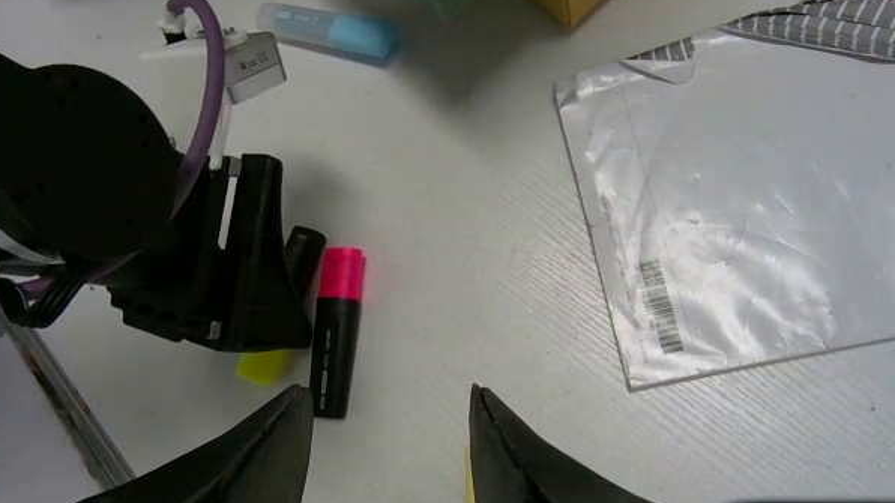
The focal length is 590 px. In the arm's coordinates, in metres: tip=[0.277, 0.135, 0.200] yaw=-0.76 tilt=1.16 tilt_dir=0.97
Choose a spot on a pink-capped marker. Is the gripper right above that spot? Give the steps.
Pink-capped marker: pixel (343, 268)
Where the gripper would land: (517, 444)
Offset right in the picture: about -0.101 m
Offset up in the picture: about 0.107 m
Picture right, in the arm's axes = (cos(yaw), sin(yaw)) = (cos(-0.76), sin(-0.76)) = (0.725, -0.689)
Picture up, in the arm's axes = (-sin(yaw), cos(yaw)) = (0.689, 0.725)
Move = offset right * picture right + offset up * picture up = -0.101 * (0.725, -0.689) + 0.107 * (0.689, 0.725) = (0.000, 0.147) m
Goal = tip + move = (0.277, 0.135) + (0.000, 0.147) = (0.277, 0.282) m
Distance to move = sqrt(0.000^2 + 0.147^2) = 0.147 m
Lined up (within 0.02 m)? 0.147 >= 0.02, so no
